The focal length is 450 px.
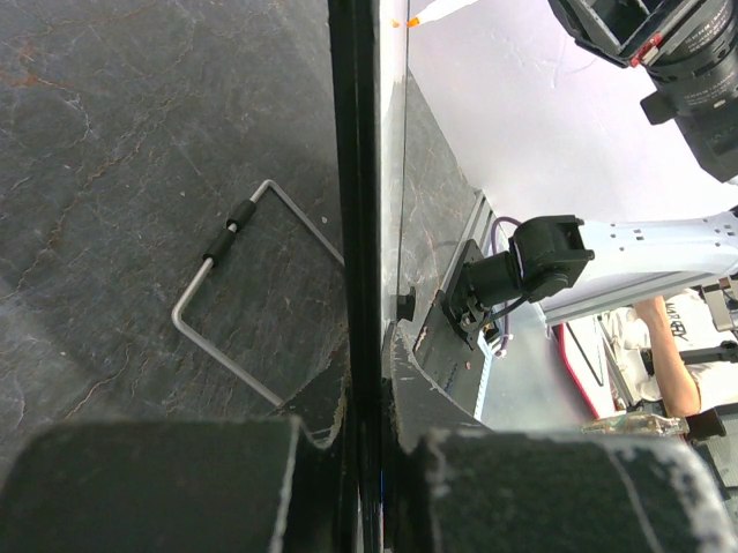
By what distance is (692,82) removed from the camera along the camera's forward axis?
31.1cm

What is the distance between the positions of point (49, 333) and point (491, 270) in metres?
0.473

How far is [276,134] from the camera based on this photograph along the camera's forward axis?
37.2 cm

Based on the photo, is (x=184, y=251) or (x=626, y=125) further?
(x=626, y=125)

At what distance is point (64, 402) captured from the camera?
0.186 metres

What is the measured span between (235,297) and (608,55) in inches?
10.89

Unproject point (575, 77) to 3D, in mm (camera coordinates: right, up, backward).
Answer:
(324, 311, -698)

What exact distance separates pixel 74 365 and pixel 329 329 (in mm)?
178

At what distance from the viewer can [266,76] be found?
1.273 feet

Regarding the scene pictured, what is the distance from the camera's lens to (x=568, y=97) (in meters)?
0.713

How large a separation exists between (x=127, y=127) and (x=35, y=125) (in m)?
0.048

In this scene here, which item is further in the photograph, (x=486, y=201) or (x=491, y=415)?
(x=486, y=201)

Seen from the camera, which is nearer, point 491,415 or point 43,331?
point 43,331

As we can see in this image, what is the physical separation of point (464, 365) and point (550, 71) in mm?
500

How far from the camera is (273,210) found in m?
0.335

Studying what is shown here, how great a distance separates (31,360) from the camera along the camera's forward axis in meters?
0.182

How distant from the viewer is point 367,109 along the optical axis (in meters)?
0.061

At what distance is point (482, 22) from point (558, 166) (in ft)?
0.870

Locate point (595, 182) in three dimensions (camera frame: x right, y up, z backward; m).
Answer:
(0.386, 0.160, -0.762)

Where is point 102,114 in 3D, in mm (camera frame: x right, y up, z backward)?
(-144, 87, -244)

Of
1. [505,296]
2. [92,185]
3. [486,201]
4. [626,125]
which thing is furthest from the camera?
[486,201]

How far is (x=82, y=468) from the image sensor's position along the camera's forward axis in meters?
0.032

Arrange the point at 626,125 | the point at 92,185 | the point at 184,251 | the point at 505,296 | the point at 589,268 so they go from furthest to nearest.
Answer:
the point at 626,125 > the point at 505,296 > the point at 589,268 > the point at 184,251 > the point at 92,185
